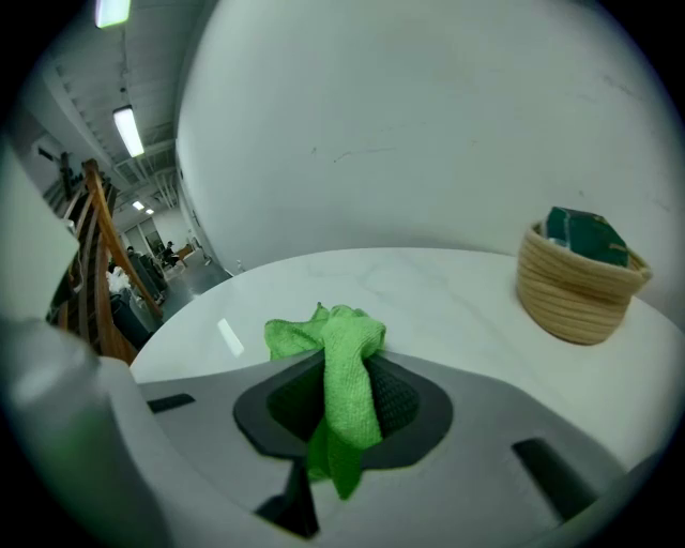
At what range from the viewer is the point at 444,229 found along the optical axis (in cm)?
25.8

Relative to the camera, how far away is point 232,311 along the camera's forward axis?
0.732ft

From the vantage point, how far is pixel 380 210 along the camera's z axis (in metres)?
0.317

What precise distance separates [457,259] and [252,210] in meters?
0.792

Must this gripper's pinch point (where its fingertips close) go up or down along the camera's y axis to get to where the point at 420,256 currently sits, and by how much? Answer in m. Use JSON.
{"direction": "up", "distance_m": 0.075}

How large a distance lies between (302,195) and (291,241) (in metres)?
0.201

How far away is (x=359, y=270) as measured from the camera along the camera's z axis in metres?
0.257

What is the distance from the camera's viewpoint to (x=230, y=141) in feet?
1.655

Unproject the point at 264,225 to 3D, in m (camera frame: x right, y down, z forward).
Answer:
(-0.351, -0.194, 0.652)

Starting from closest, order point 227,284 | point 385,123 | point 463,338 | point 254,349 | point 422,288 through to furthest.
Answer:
point 463,338, point 254,349, point 422,288, point 385,123, point 227,284

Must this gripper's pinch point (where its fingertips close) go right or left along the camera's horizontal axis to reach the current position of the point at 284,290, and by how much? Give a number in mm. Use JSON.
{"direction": "left", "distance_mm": 91}

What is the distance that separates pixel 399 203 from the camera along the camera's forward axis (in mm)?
286

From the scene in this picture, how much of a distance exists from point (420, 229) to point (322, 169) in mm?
260

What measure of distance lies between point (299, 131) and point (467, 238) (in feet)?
1.453

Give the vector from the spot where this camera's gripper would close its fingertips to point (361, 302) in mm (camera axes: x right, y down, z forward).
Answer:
(27, -12, 89)

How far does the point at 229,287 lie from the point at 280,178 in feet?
1.173

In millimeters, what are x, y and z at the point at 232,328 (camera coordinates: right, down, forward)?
(-158, 83, 192)

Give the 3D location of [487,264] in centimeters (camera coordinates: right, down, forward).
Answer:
(21.9, -0.7, 19.9)

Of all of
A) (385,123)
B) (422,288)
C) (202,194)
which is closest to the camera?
(422,288)

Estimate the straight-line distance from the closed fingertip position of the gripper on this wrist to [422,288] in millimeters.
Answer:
141

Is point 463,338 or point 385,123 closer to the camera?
point 463,338

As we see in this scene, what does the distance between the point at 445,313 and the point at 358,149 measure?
0.318 m

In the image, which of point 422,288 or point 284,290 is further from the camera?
point 284,290

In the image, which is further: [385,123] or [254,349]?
[385,123]

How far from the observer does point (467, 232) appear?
9.27 inches

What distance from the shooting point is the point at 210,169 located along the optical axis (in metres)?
0.792

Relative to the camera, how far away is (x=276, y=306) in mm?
219
